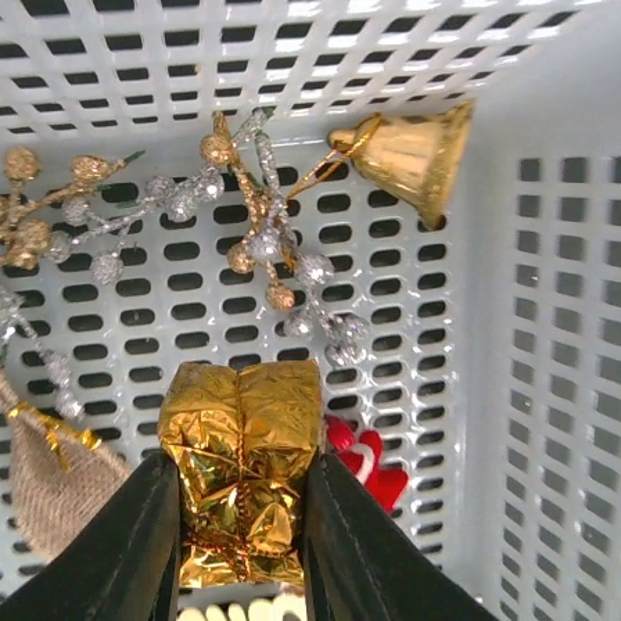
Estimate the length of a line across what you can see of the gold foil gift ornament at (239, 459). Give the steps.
Physical size ≈ 3.8 cm
Opposite edges: (239, 372), (239, 581)
Apparent size = 581 − 372 = 209 px
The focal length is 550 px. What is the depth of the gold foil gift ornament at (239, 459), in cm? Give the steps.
Depth = focal length × physical size / apparent size = 550 × 3.8 / 209 = 10.0 cm
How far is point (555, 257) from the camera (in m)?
0.151
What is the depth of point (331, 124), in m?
0.153
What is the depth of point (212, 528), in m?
0.096
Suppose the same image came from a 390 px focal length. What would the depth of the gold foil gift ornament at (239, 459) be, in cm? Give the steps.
Depth = focal length × physical size / apparent size = 390 × 3.8 / 209 = 7.1 cm
